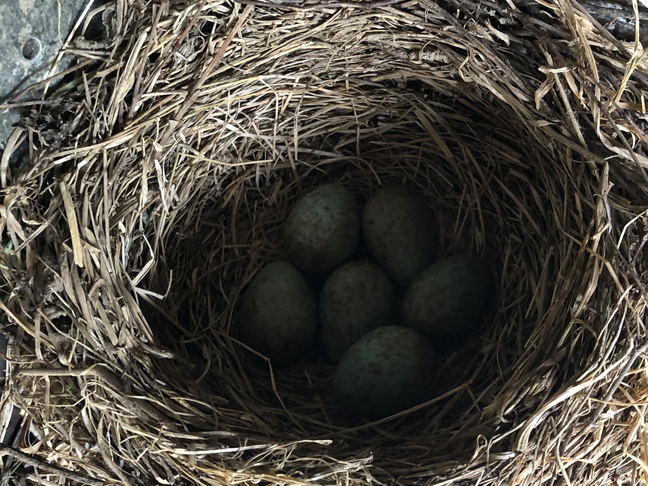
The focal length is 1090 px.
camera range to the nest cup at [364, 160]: 308 mm
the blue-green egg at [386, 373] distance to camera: 266 mm
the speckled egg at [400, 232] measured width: 19 mm
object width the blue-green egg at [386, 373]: 21 mm
